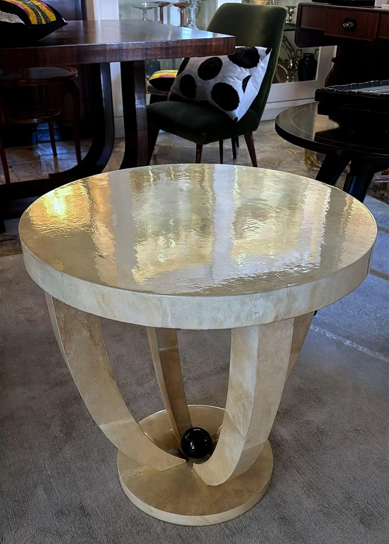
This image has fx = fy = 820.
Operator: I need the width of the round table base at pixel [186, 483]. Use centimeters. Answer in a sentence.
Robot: From the image, the width of the round table base at pixel [186, 483] is estimated at 34 centimeters.
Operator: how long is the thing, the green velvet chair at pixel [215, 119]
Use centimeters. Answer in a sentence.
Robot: Measured along its longest side, the green velvet chair at pixel [215, 119] is about 87 centimeters.
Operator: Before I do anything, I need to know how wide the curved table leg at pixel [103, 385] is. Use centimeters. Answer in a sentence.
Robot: From the image, the width of the curved table leg at pixel [103, 385] is estimated at 8 centimeters.
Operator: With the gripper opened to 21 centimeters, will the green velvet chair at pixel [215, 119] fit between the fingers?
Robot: nope
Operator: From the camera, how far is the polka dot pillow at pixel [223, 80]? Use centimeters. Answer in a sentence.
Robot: The depth of the polka dot pillow at pixel [223, 80] is 349 centimeters.
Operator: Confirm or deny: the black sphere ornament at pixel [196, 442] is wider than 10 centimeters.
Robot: nope
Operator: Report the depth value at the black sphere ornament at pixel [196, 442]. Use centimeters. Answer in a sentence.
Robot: The black sphere ornament at pixel [196, 442] sits 187 centimeters from the camera.
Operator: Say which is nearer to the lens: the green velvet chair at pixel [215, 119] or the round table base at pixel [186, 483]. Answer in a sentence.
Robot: Comparing how far the green velvet chair at pixel [215, 119] and the round table base at pixel [186, 483] are from the camera, the nearer is the round table base.
